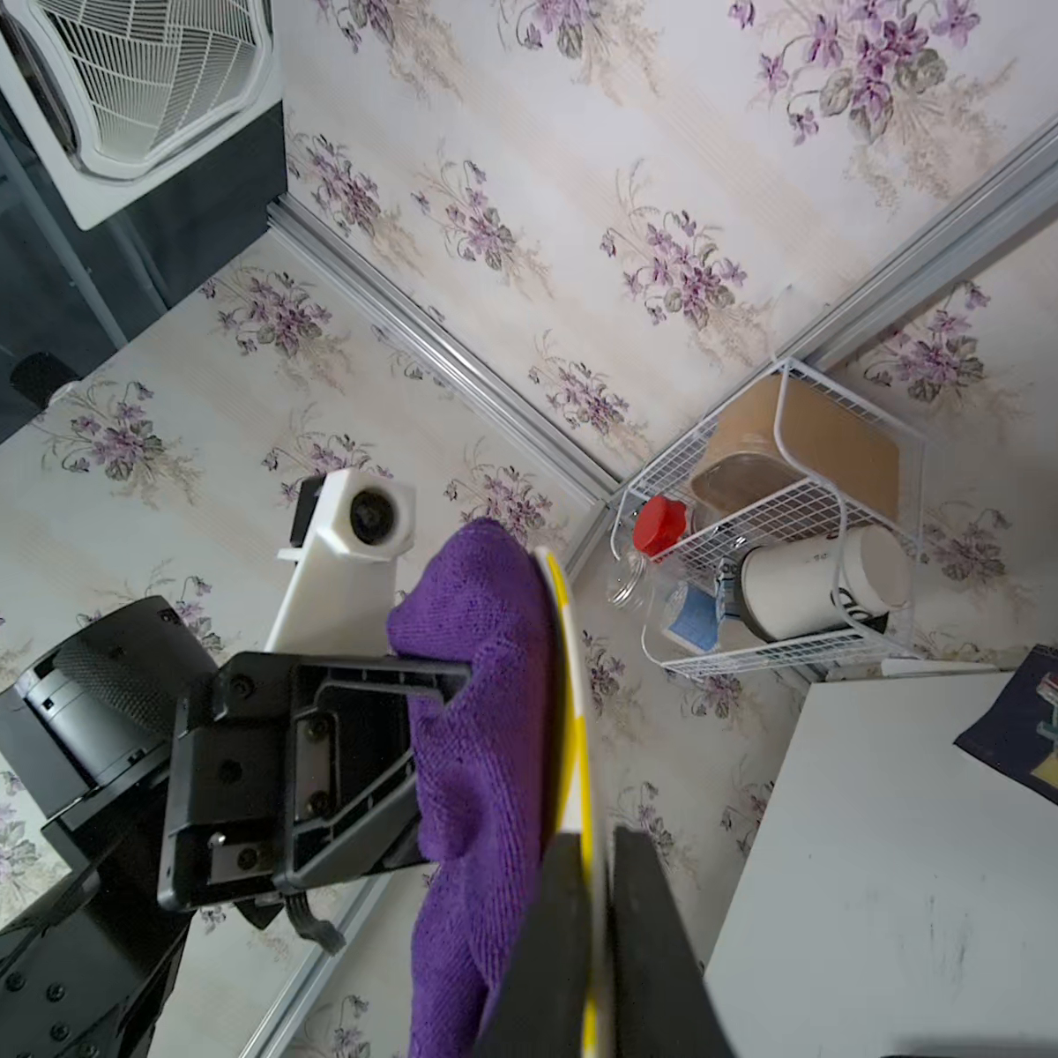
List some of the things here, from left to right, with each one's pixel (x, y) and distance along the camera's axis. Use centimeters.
1. brown cardboard box: [741, 465], 48.1 cm
2. white mug: [786, 591], 48.4 cm
3. white wire rack: [811, 507], 47.9 cm

